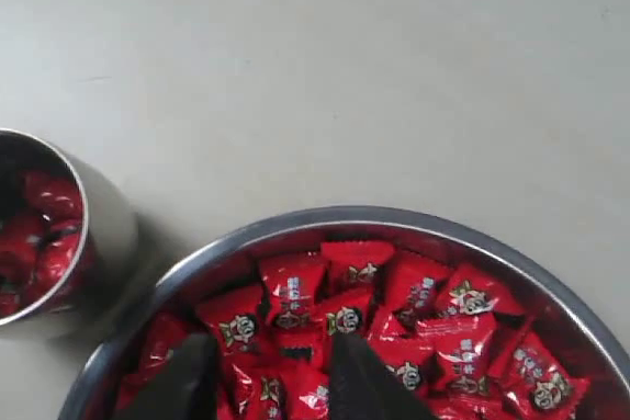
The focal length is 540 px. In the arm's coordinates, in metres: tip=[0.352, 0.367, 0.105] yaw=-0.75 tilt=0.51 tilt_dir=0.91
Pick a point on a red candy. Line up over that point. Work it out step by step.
Red candy: at (356, 261)
Spot straight below the gripper: (282, 343)
Offset right in the picture ≈ 0.029 m
Offset up in the picture ≈ 0.034 m
Picture right, in the arm's axes = (cos(yaw), sin(yaw)) = (cos(-0.75), sin(-0.75)) = (0.732, -0.682)
Picture up, in the arm's axes = (-sin(yaw), cos(yaw)) = (0.682, 0.732)
Move = offset right × picture right + offset up × picture up = 0.029 × (0.732, -0.682) + 0.034 × (0.682, 0.732) = (0.044, 0.005) m
New position = tip + move = (0.352, 0.367) + (0.044, 0.005) = (0.396, 0.372) m
Distance to move = √(0.044² + 0.005²) = 0.044 m
Lined up already (within 0.02 m)? 0.044 ≥ 0.02, so no
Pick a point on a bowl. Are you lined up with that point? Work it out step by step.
Bowl: at (582, 343)
Spot straight below the gripper: (282, 343)
Offset right in the picture ≈ 0.114 m
Offset up in the picture ≈ 0.004 m
Picture right, in the arm's axes = (cos(yaw), sin(yaw)) = (cos(-0.75), sin(-0.75)) = (0.732, -0.682)
Picture up, in the arm's axes = (-sin(yaw), cos(yaw)) = (0.682, 0.732)
Move = offset right × picture right + offset up × picture up = 0.114 × (0.732, -0.682) + 0.004 × (0.682, 0.732) = (0.086, -0.075) m
New position = tip + move = (0.352, 0.367) + (0.086, -0.075) = (0.438, 0.292) m
Distance to move = √(0.086² + (-0.075)²) = 0.114 m
Lined up (within 0.02 m)? 0.114 ≥ 0.02, so no
